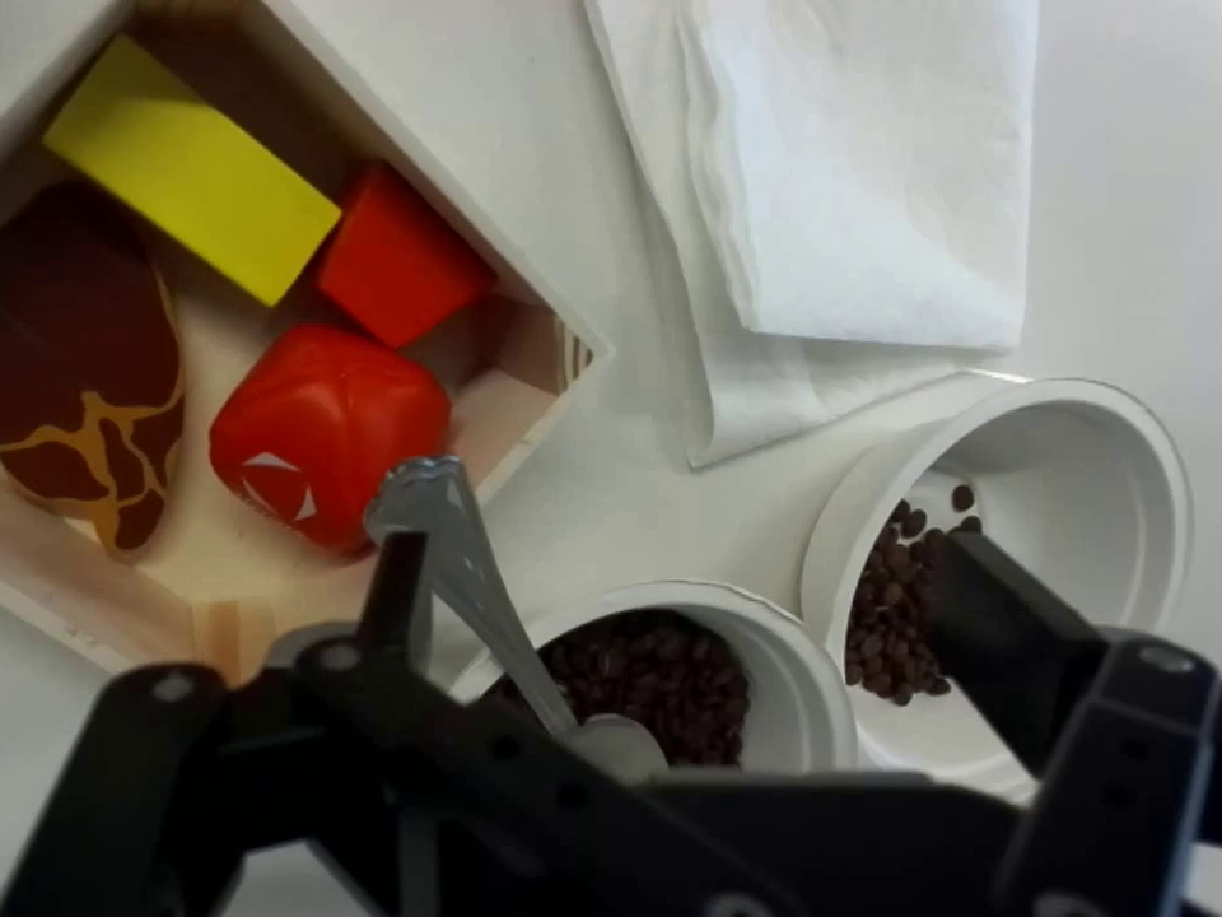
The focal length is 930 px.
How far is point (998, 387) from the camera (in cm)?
35.0
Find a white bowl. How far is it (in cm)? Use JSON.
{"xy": [1058, 447], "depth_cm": 33.1}
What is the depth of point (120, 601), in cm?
23.2
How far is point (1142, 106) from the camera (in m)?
0.340
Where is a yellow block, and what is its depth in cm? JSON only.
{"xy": [135, 131], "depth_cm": 20.6}
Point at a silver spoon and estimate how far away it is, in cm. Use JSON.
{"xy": [424, 501], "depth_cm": 18.8}
